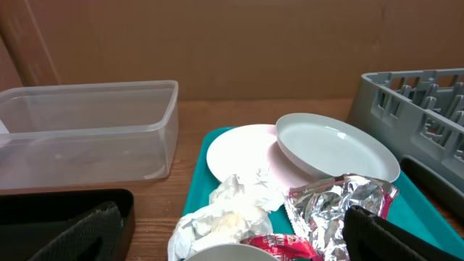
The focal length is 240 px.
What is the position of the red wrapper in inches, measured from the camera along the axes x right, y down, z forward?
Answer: [2.2, 4.6, 9.3]
